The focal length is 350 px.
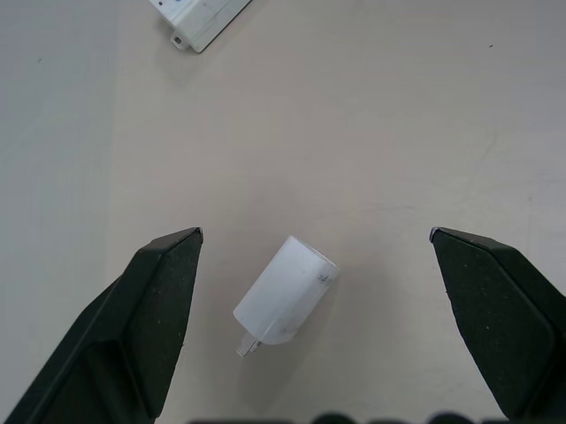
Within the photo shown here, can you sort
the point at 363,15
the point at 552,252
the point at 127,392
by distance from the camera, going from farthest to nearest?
the point at 363,15, the point at 552,252, the point at 127,392

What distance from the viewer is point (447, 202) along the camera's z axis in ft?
0.513

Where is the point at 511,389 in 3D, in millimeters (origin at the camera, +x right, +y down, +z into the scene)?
(45, 35, 68)

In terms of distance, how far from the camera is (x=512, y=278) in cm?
6.8

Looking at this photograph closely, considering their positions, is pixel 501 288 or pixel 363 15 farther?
pixel 363 15

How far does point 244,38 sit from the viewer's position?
0.731 feet

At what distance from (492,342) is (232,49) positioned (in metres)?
0.216

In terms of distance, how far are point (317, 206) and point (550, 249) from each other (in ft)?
0.328

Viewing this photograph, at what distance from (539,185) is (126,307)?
0.164 meters

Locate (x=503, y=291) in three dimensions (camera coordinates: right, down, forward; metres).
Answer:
(0.045, 0.016, 0.070)

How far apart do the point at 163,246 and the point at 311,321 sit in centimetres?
9.5

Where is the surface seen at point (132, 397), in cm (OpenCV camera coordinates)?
(-2.8, 3.4, 6.4)

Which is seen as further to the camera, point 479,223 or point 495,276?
point 479,223

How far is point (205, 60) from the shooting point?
0.759ft

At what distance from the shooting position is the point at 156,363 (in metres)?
0.069

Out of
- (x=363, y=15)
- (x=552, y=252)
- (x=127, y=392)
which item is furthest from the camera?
(x=363, y=15)

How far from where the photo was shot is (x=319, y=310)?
0.156 m

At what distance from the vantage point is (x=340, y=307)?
0.152 meters

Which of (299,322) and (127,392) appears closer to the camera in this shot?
(127,392)

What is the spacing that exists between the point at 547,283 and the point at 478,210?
0.308 feet

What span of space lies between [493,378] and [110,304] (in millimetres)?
80

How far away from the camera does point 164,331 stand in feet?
0.242

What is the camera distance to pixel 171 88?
238mm
